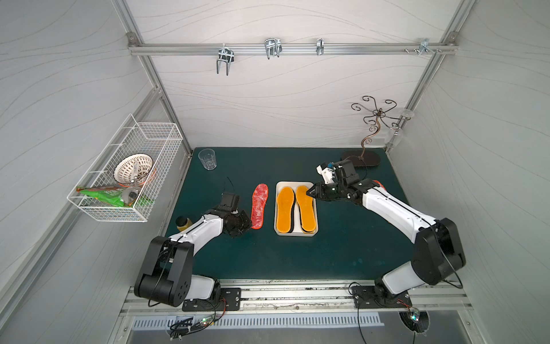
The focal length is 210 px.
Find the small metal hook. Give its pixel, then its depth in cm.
(320, 51), 80.0 cm
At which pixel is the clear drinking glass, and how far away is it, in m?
(207, 156), 1.149 m
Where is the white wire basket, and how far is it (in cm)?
(125, 181), 65.8 cm
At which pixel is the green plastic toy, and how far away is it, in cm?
(115, 196), 55.8 cm
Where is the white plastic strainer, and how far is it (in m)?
(132, 169), 0.681 m
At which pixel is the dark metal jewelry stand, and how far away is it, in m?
(360, 158), 1.181 m
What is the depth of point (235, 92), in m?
1.00
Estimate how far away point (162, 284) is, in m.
0.43
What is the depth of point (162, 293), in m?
0.42
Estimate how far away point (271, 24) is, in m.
0.78
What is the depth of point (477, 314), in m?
0.73
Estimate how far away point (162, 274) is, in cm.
42.1
